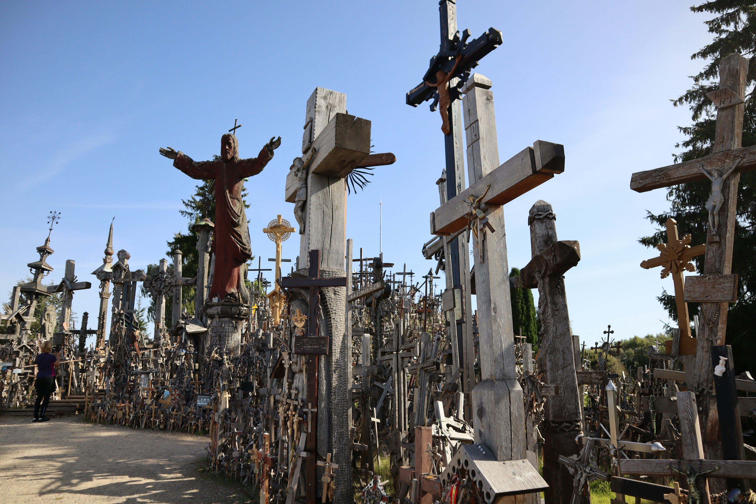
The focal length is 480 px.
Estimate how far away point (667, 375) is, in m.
5.254
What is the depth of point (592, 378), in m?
5.336
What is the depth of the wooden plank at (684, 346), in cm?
484.4
